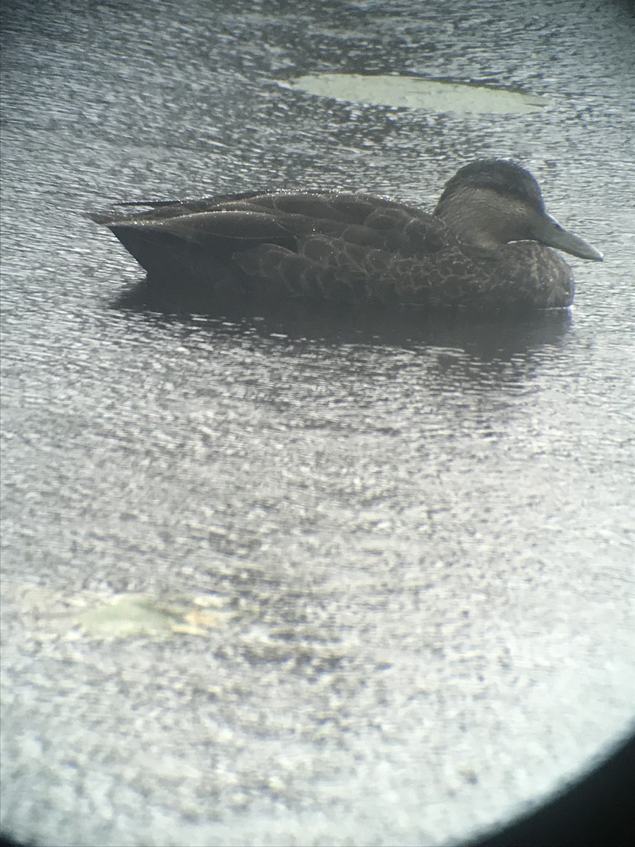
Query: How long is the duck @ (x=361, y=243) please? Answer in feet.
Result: Probably 1.5 ft.
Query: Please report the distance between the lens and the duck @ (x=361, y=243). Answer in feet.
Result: 4.6 ft, roughly.
